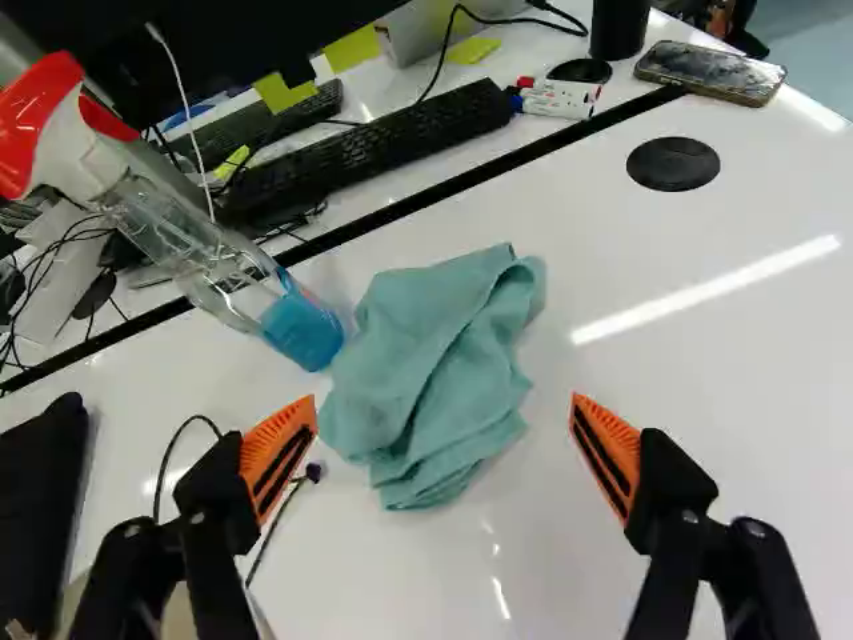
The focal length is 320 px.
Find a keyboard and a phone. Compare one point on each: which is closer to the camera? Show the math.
Keyboard: pixel (404, 136), depth ≈ 44.7 cm
Phone: pixel (709, 72), depth ≈ 38.2 cm
Compare the depths: 38.2 < 44.7
Answer: phone
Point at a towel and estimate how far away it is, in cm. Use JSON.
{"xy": [421, 403], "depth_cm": 24.7}
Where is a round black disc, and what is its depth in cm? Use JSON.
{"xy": [664, 163], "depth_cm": 35.2}
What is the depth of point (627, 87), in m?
0.423
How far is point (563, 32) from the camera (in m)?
0.527
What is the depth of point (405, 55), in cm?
58.0
